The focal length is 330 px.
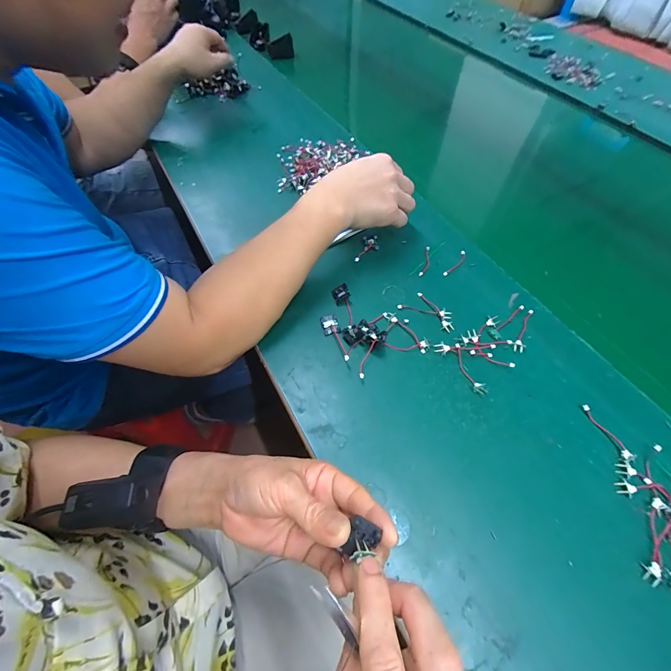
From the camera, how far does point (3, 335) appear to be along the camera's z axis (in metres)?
0.255

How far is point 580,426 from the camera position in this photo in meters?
0.346

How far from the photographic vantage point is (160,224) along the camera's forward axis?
2.346ft

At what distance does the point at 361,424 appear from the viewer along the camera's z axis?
35.1cm

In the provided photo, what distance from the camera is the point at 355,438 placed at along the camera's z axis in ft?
1.126

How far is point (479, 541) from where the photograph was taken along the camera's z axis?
0.969 ft

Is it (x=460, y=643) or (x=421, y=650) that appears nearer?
(x=421, y=650)

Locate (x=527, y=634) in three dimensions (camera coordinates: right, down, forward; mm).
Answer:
(154, 239, 263)

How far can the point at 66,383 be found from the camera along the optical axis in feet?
1.477

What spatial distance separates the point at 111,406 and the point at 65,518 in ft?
1.092

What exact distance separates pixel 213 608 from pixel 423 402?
0.947 ft

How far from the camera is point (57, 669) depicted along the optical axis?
6.28 inches

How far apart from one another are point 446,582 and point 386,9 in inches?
70.64

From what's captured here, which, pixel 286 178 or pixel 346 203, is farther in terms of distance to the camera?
pixel 286 178

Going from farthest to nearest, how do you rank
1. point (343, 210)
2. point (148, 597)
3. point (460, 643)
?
1. point (343, 210)
2. point (148, 597)
3. point (460, 643)

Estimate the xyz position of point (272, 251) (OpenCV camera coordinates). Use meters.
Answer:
(-0.069, -0.091, 0.359)

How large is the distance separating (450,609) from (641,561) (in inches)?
6.76

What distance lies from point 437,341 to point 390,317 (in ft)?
0.213

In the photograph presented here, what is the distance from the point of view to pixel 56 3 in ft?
0.802

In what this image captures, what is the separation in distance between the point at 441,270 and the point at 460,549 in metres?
0.330

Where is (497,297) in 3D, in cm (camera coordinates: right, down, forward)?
(21.4, -5.1, 43.5)

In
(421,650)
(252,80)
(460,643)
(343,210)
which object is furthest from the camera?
(252,80)

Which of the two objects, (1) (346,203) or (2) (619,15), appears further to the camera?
(2) (619,15)
